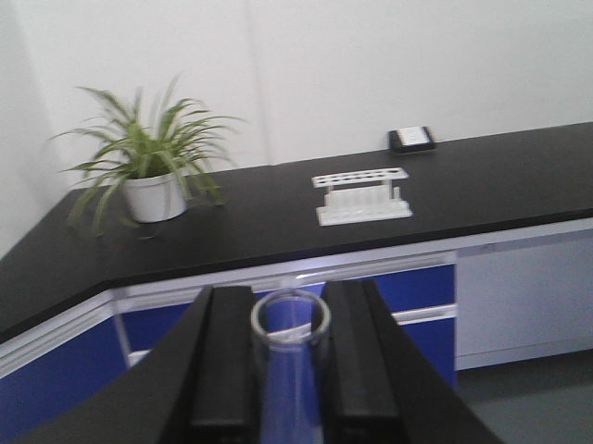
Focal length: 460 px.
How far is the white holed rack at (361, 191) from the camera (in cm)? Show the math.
Real size ≈ 12.1 cm
Edge pixels: (359, 171), (364, 220)
Size in the image = sqrt((364 - 359)^2 + (220 - 171)^2) = 49 px
Depth = focal length * real size / size in the image = 460 * 12.1 / 49 = 113.6 cm
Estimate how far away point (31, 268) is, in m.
1.02
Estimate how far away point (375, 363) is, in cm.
8.4
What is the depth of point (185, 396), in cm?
7.5
